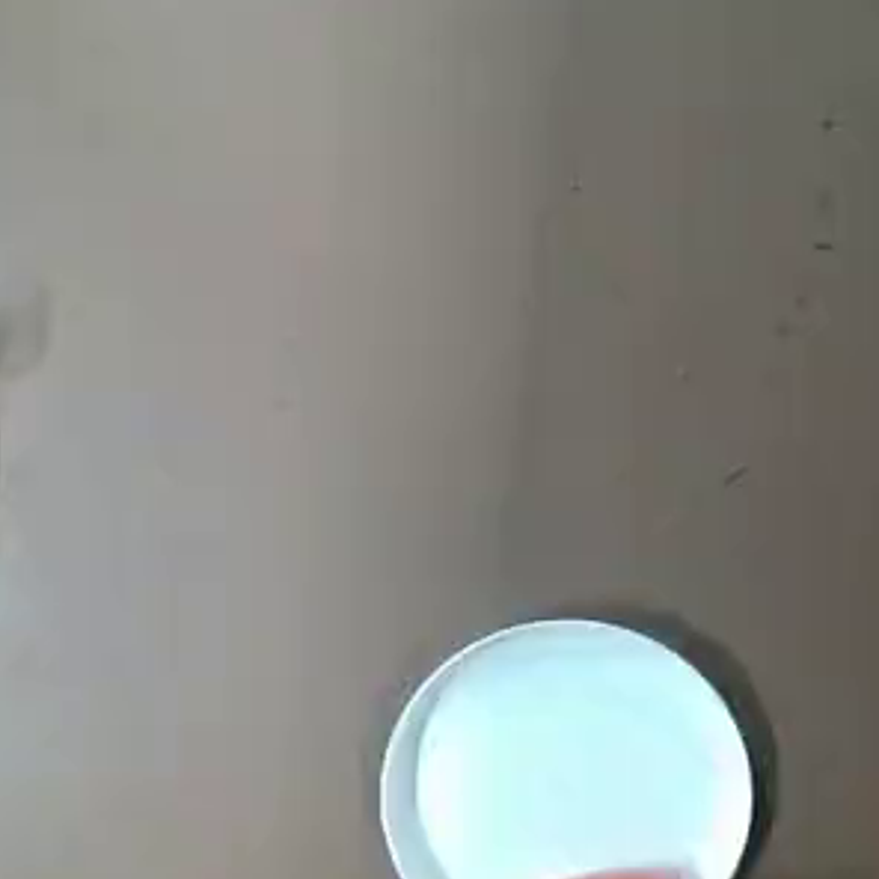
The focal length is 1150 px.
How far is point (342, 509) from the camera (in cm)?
56.7
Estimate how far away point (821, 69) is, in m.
0.535
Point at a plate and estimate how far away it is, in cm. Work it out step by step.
Pixel: (568, 752)
Endpoints: (381, 797), (749, 797)
Apparent size = 749 − 381 = 368 px
Real size ≈ 18.3 cm
Distance from the camera = focal length × real size ÷ apparent size = 1150 × 18.3 ÷ 368 = 57.2 cm
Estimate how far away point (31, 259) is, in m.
0.549
